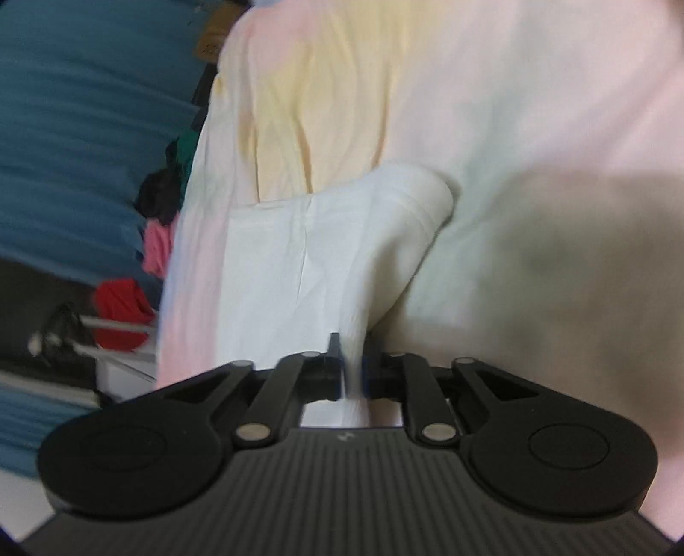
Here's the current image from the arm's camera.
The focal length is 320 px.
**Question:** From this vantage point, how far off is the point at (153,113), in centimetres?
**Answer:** 116.6 centimetres

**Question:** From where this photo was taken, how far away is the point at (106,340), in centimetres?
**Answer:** 103.3 centimetres

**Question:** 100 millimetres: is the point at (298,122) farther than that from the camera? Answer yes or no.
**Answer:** Yes

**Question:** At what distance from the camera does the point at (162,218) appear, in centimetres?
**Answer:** 113.8 centimetres

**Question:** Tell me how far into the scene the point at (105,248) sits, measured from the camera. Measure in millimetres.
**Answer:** 1202 millimetres

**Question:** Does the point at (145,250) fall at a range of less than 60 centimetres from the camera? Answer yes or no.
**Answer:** No

